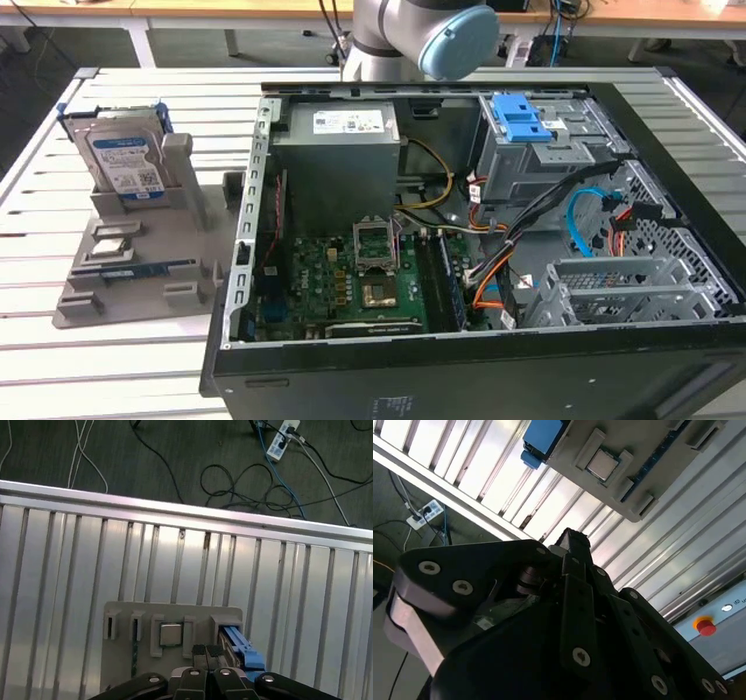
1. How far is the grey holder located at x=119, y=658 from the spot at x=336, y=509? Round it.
51 inches
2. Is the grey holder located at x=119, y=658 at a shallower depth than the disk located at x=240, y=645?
no
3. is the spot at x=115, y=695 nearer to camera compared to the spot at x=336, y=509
yes
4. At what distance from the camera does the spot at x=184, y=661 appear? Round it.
14 inches
